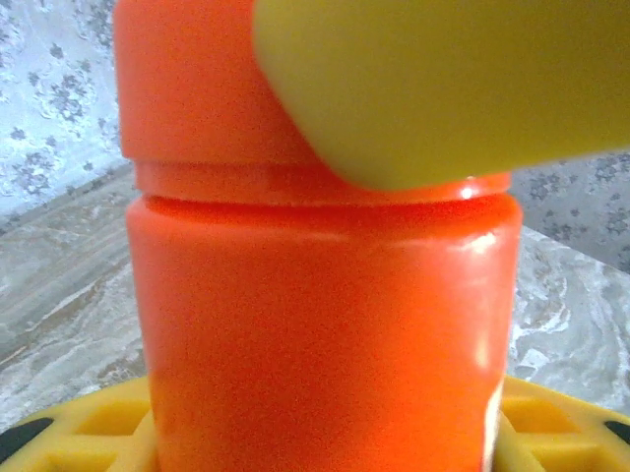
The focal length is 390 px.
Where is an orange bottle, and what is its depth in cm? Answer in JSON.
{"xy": [315, 325], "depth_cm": 4.6}
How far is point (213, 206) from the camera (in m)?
0.05
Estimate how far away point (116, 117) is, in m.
0.45
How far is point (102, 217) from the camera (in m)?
0.42
